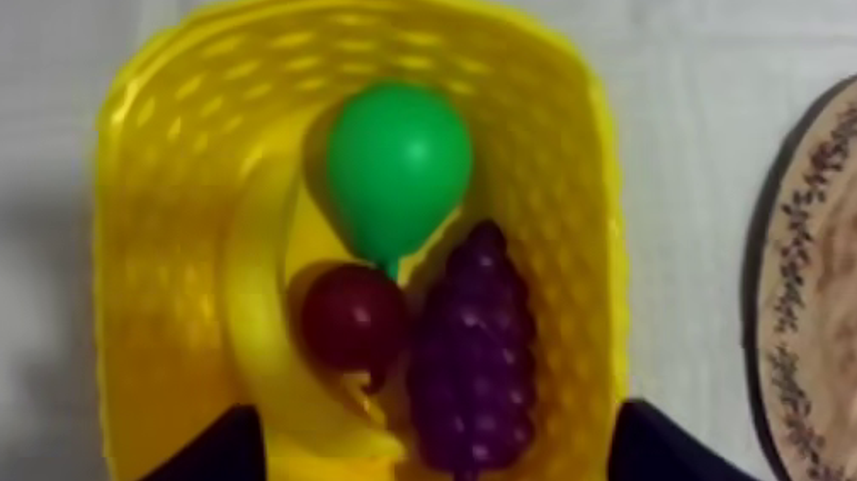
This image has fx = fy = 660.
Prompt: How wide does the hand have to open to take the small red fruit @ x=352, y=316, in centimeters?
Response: 4.8 cm

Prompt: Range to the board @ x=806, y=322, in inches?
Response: 12.7 in

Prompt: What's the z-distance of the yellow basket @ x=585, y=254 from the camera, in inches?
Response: 9.6 in

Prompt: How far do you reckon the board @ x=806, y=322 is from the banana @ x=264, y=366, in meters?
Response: 0.291 m

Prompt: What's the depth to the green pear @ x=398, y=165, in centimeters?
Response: 27.3 cm

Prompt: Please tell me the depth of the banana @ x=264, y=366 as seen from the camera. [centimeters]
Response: 30.0 cm

